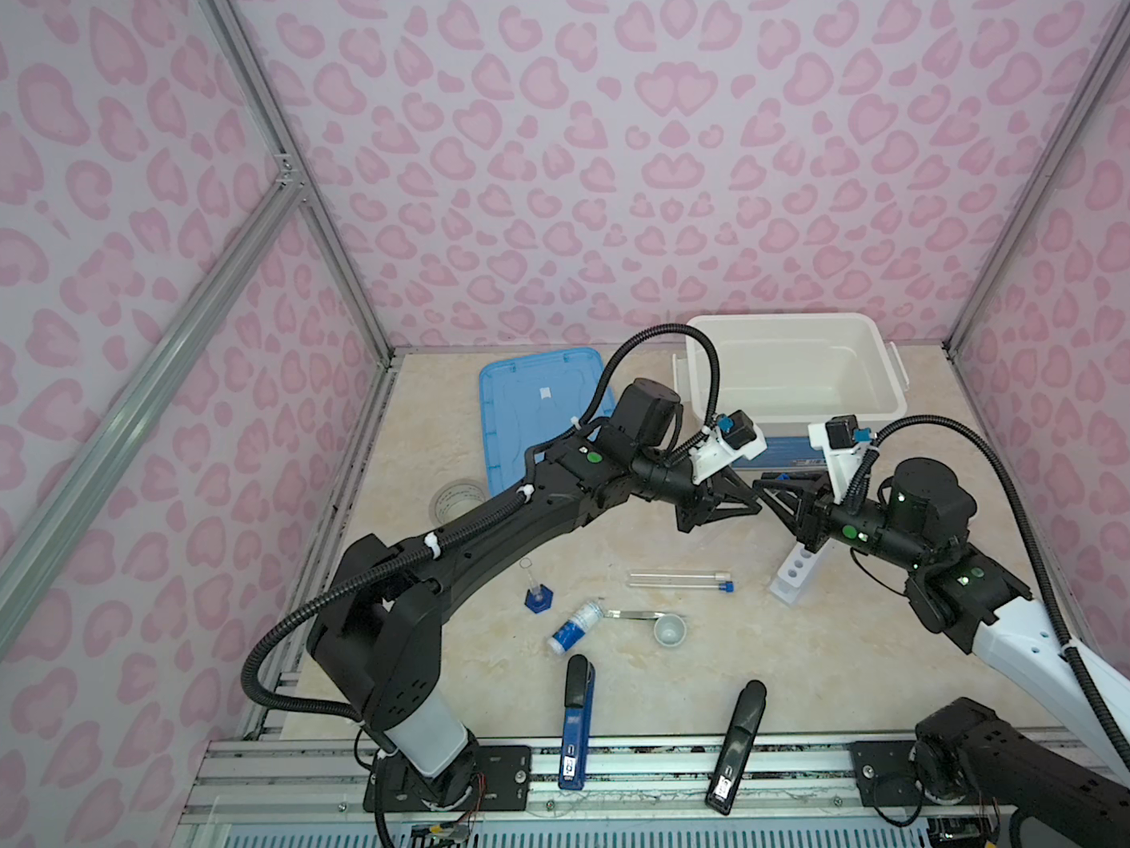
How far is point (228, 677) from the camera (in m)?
0.809
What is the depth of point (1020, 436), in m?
1.078
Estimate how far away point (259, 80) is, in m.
0.833
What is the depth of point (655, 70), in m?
0.869
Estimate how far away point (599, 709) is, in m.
0.802
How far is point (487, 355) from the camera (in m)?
1.221
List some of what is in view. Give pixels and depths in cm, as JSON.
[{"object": "blue black stapler", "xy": [579, 697], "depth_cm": 76.6}, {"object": "aluminium diagonal frame bar", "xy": [285, 198], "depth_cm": 89.1}, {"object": "small white round cup", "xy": [670, 630], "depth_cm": 85.6}, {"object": "aluminium base rail", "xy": [809, 781], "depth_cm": 74.9}, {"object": "blue hexagonal cap needle", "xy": [537, 598], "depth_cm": 89.2}]
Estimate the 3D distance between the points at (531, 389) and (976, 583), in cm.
81.8
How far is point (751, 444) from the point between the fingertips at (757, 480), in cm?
9.0
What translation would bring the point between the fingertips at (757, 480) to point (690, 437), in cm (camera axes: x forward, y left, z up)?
-8.4, 9.0, 5.9
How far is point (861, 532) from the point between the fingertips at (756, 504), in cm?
13.6
